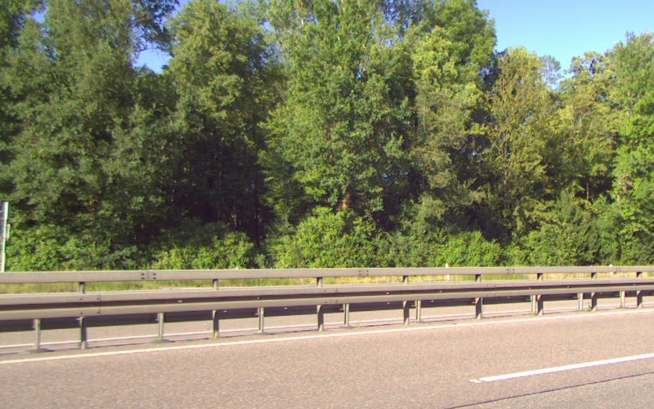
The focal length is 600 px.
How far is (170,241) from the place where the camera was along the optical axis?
116ft

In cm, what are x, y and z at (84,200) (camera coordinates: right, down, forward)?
(-1342, -15, 3438)

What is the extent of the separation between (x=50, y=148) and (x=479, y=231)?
2553cm

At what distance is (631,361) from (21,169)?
96.3 ft

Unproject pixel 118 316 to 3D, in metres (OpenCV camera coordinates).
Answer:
(-3.76, 1.97, 11.03)

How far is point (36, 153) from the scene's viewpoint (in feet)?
98.8

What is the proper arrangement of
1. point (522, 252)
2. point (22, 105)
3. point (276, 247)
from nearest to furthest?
point (22, 105) < point (276, 247) < point (522, 252)

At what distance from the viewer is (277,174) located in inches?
1678

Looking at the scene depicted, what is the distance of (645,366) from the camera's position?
716 cm

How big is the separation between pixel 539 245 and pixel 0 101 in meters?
34.0

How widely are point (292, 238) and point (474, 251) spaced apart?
11.9 m

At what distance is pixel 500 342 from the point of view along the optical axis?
8.77 m

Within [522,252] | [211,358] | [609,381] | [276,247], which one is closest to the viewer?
[609,381]

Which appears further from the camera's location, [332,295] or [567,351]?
[332,295]

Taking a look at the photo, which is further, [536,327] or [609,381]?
[536,327]

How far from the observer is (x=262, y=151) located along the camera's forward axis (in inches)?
1691

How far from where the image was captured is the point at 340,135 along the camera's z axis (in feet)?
110

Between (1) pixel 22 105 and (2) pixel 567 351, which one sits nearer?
(2) pixel 567 351

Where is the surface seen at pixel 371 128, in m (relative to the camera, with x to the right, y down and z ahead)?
(2.81, -4.53, 37.53)

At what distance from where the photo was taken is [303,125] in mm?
38495

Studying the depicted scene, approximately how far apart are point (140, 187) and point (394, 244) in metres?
16.3

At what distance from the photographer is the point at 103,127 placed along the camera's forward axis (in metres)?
31.8

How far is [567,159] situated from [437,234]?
18.8 m
